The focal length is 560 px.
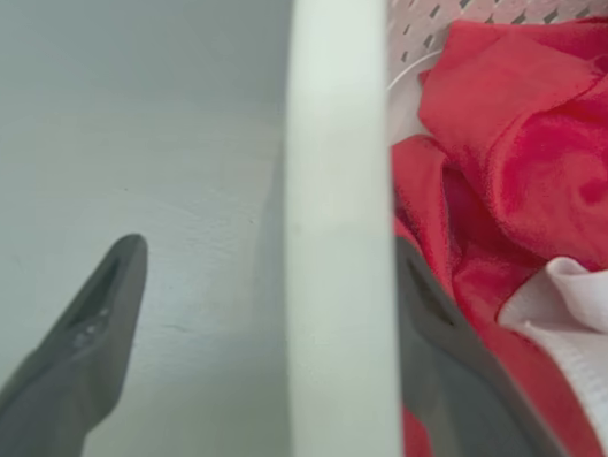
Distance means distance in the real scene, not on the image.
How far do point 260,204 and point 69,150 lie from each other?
0.085m

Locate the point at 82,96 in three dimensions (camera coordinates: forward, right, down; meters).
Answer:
(0.235, -0.095, -0.057)

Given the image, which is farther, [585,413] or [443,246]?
[443,246]

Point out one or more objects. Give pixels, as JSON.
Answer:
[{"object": "handle", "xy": [336, 142]}]

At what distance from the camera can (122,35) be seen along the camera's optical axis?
23.9 cm

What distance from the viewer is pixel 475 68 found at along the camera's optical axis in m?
0.167

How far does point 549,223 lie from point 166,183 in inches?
5.86

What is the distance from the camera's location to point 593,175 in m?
0.147

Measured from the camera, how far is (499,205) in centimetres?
14.6

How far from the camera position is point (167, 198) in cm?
23.1

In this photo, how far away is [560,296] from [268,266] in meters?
0.114

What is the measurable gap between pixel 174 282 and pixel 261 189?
0.052 meters

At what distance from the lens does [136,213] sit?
229mm

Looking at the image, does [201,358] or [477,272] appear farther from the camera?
[201,358]

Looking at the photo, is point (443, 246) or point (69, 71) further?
point (69, 71)

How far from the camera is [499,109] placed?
0.154 meters

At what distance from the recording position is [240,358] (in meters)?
0.222

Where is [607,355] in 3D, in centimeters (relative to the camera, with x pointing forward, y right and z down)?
(12.2, 6.4, 2.7)
